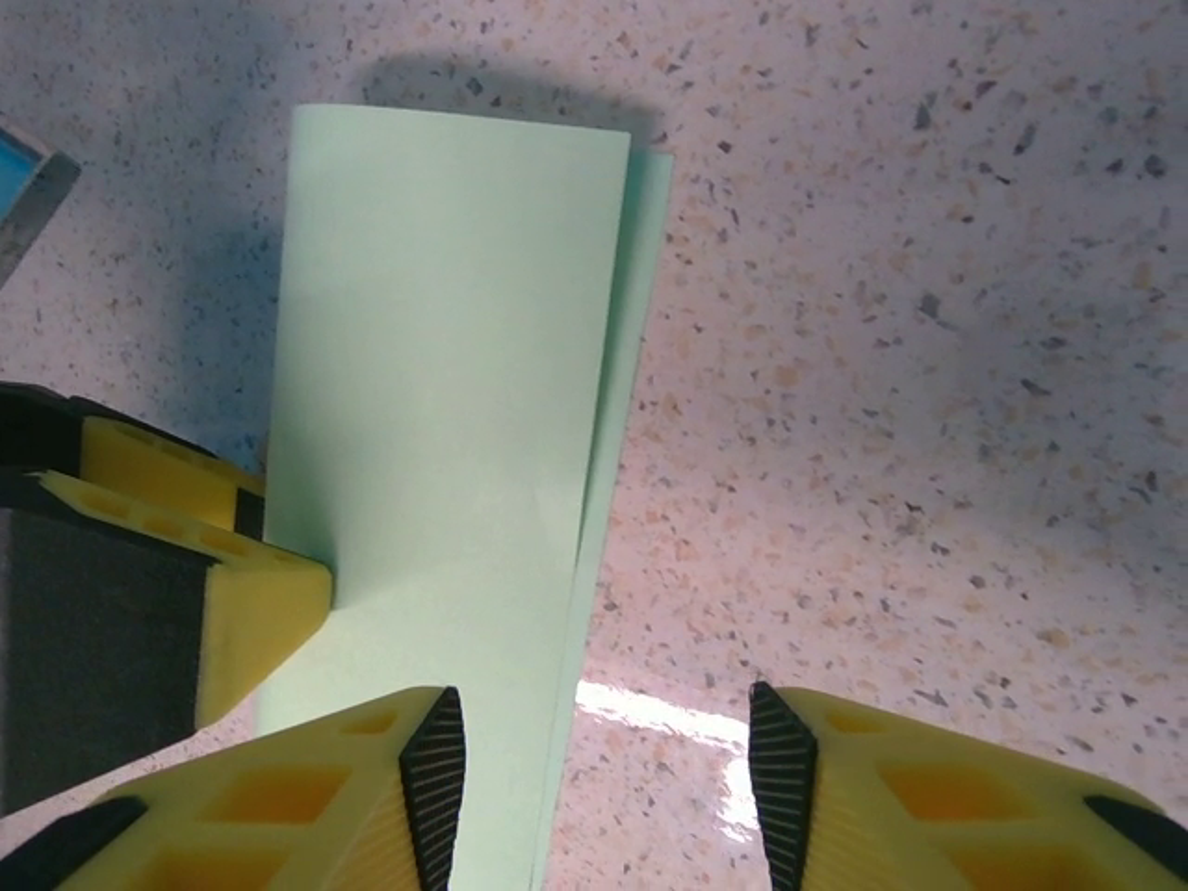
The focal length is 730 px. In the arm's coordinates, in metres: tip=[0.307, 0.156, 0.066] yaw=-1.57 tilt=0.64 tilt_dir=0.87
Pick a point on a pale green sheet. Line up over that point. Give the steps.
Pale green sheet: at (451, 242)
Where the gripper would land: (752, 610)
Error right in the picture ≈ -0.064 m
Error up in the picture ≈ 0.077 m
Picture right, in the arm's axes = (cos(yaw), sin(yaw)) = (cos(-1.57), sin(-1.57)) = (0.001, -1.000)
Picture up, in the arm's axes = (-sin(yaw), cos(yaw)) = (1.000, 0.001)
Move = error right · picture right + error up · picture up = -0.064 · (0.001, -1.000) + 0.077 · (1.000, 0.001) = (0.077, 0.064) m
Goal = tip + move = (0.307, 0.156) + (0.077, 0.064) = (0.384, 0.220) m
Length of the move = √(0.077² + 0.064²) = 0.100 m
Lined up to begin with (within 0.02 m)? 0.100 ≥ 0.02, so no
